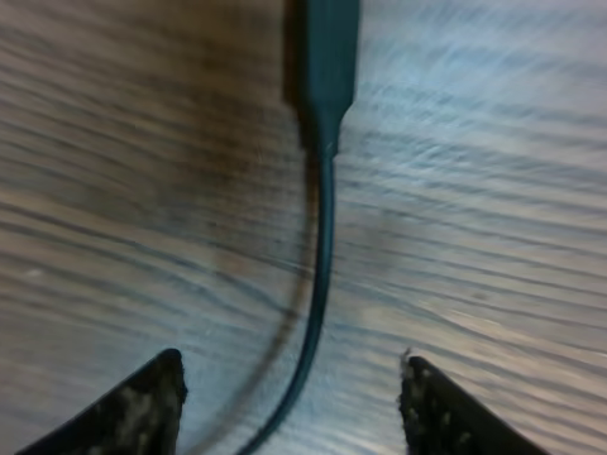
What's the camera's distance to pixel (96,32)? 9.4 centimeters.
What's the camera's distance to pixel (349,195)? 10.8 centimeters.
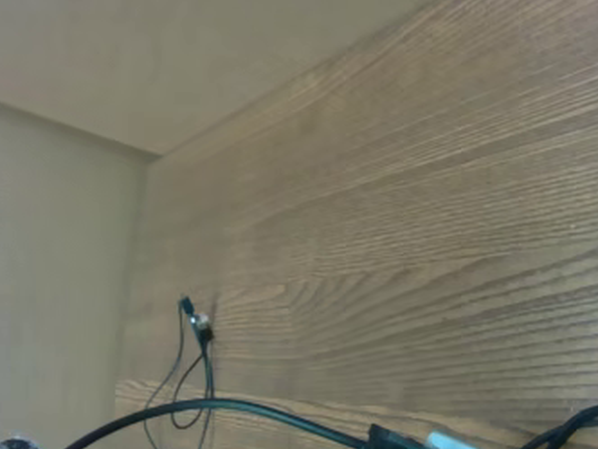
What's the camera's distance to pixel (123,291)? 102.0 centimeters.
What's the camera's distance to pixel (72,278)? 97.8 centimeters.
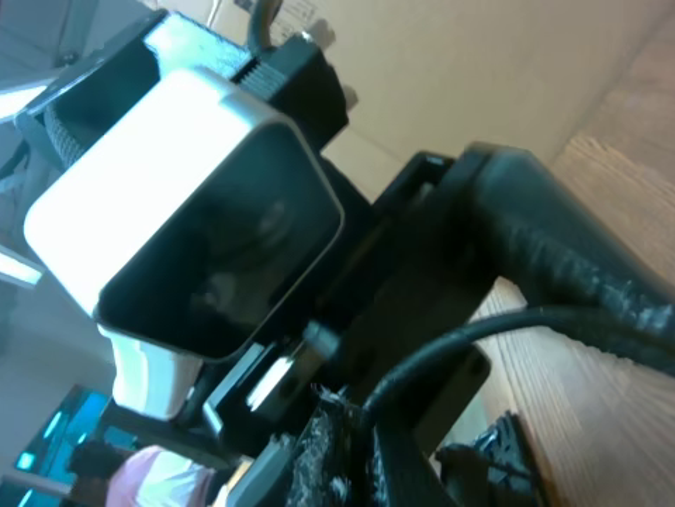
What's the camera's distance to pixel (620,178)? 66.0 centimeters.
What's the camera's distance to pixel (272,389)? 12.4 centimeters.
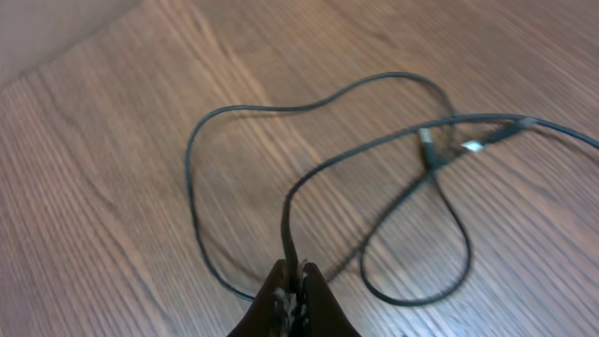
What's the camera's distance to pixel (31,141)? 29.4 centimeters.
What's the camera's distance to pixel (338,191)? 24.5 centimeters.
